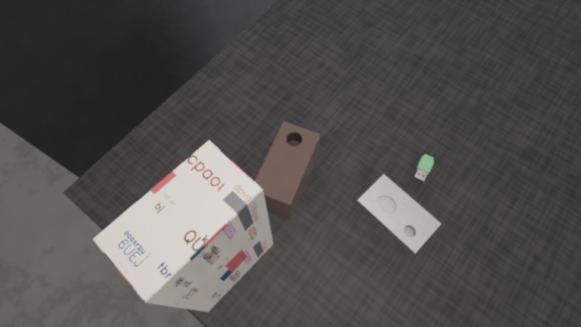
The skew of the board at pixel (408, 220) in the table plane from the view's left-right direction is 46 degrees.
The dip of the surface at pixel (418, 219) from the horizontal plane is 0 degrees.
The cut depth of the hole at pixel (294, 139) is 2 centimetres.
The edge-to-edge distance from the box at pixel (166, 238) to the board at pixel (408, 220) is 10 centimetres.
